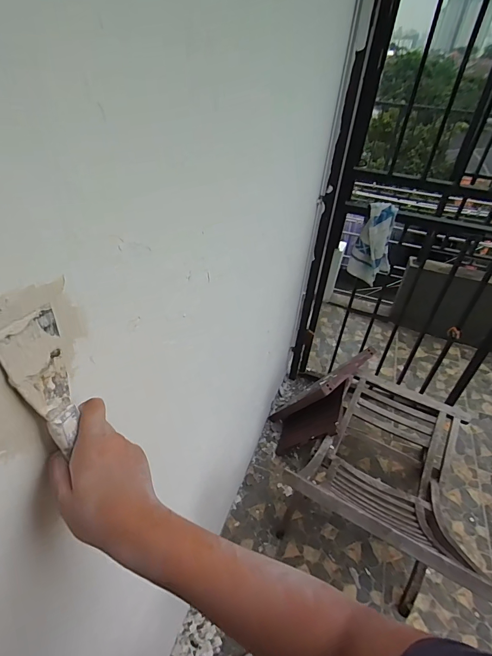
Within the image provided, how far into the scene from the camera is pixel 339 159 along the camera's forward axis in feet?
4.822

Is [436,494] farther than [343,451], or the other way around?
[343,451]

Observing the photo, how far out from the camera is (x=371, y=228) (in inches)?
59.80

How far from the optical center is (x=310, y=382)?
2.247m

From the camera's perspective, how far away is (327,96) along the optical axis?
1.353 metres

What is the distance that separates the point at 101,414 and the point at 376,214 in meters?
1.470

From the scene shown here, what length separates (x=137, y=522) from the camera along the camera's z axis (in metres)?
0.306

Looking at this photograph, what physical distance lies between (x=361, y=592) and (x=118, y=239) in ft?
5.238

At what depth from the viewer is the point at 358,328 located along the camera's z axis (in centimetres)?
271.7

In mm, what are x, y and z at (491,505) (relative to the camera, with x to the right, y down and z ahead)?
(1171, 849, 1681)

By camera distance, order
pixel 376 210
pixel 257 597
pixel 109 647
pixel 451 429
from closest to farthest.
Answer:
pixel 257 597, pixel 109 647, pixel 376 210, pixel 451 429

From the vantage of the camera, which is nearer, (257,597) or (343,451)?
(257,597)

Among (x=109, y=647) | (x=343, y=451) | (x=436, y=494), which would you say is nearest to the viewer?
(x=109, y=647)

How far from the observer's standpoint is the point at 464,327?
219.9 cm

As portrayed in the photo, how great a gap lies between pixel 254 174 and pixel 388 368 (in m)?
1.595

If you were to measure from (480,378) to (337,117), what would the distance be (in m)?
1.929

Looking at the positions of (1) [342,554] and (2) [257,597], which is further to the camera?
(1) [342,554]

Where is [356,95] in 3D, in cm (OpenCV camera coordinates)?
(41.7, -87.6, 132.8)

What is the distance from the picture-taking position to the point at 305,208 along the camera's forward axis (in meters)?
1.597

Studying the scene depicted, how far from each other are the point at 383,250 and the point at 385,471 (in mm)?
1095

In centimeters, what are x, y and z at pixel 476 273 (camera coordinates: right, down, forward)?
(148.4, -35.1, 226.6)

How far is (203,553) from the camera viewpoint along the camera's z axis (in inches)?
12.43

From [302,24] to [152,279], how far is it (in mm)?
1360
